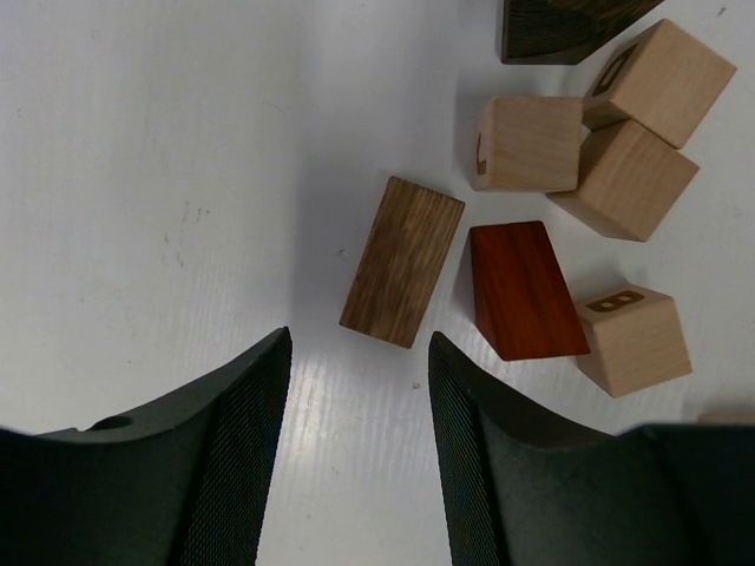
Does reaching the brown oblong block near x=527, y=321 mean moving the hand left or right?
right

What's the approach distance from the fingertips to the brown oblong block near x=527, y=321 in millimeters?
11 mm

